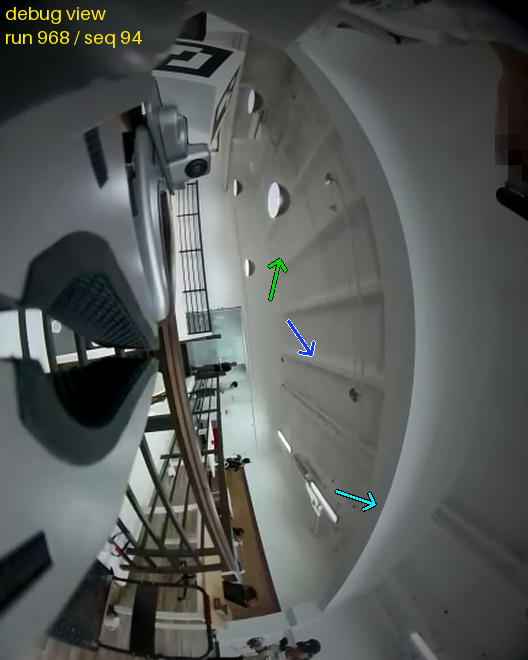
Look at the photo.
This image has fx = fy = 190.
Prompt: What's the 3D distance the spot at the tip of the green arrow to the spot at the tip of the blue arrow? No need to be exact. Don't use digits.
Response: Three hundred thirty-one centimetres

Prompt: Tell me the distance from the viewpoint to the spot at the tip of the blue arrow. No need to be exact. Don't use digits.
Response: Five hundred sixteen centimetres

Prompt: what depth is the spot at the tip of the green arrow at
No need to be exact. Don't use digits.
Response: Six hundred twenty-two centimetres

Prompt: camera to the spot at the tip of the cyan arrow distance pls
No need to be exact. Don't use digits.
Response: One hundred centimetres

